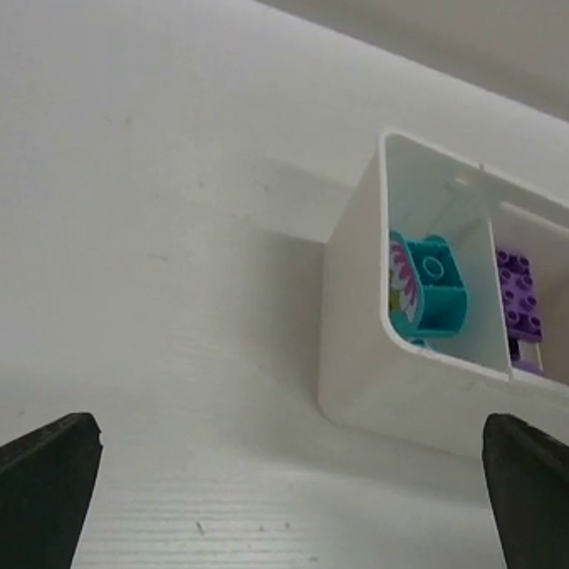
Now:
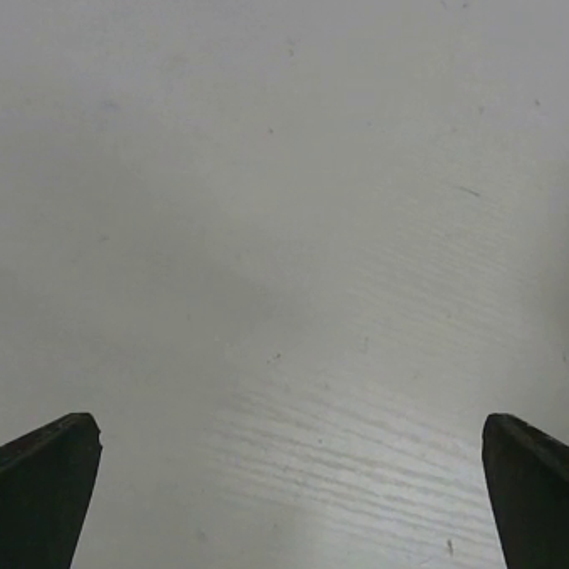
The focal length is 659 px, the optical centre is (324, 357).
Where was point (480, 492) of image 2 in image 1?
[216, 481]
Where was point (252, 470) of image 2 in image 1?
hidden
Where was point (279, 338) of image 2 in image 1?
[19, 399]
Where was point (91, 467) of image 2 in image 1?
on the gripper
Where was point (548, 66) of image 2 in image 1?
[203, 156]
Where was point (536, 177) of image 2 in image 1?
[210, 238]
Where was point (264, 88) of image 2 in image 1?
out of view
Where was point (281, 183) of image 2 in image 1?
out of view
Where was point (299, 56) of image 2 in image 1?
out of view
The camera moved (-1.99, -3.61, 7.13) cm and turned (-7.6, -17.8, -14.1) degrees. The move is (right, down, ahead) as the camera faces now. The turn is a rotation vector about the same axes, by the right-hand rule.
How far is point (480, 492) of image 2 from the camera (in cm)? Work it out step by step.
In image 1: (216, 481)
Lens distortion: small
Corrected for the turn = (216, 481) rotated by (7.6, 17.8, 14.1) degrees = (405, 387)
Disparity in y = 387 - 492 = -105 px
Pixels from centre = 387 - 357 = 30 px
Depth = (focal length * move down - pixels from centre * move ahead) / disparity = (659 * (-3.61) - 30 * 7.13) / (-105) = (-2378.99 - 213.9) / (-105) = -2592.89 / (-105) = 24.7 cm
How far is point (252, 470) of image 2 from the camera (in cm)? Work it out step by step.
In image 1: hidden, so can't triangulate
Depth by eye ~ 22.6 cm
